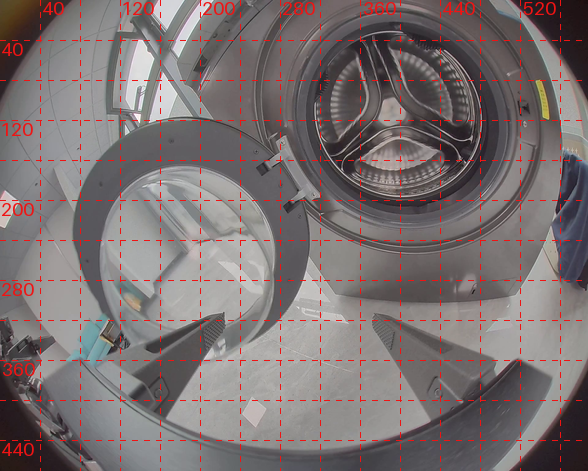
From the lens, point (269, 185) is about 25.3 cm away.
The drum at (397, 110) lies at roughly 31.9 cm from the camera.
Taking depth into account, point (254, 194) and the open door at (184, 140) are 13.9 cm apart.
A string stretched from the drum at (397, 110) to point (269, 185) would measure 42.3 cm.
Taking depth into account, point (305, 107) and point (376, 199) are 21.7 cm apart.
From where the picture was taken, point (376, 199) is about 30.0 cm away.
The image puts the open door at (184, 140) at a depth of 18.7 cm.
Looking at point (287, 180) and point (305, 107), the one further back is point (287, 180).
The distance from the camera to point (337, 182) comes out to 27.7 cm.
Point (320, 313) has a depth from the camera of 54.9 cm.
